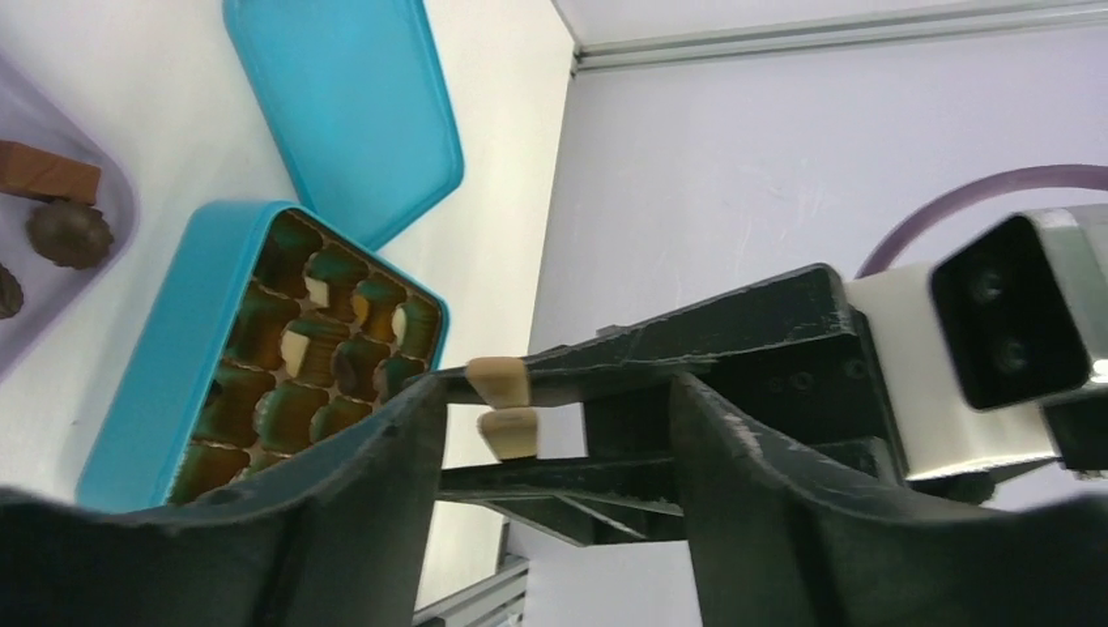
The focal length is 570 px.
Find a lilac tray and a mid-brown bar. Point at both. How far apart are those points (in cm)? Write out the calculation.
Lilac tray: pixel (35, 124), depth ≈ 24.3 cm
Mid-brown bar: pixel (43, 175), depth ≈ 23.7 cm
Difference across the image ≈ 2.5 cm
Depth difference = 24.3 − 23.7 = 0.6 cm
Total distance = √(difference across the image² + depth difference²) = √(2.5² + 0.6²) = 2.6 cm
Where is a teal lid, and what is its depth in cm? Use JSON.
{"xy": [340, 58], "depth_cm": 39.3}
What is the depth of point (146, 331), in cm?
29.1
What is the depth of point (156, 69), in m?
0.29
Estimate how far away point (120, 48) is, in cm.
27.3
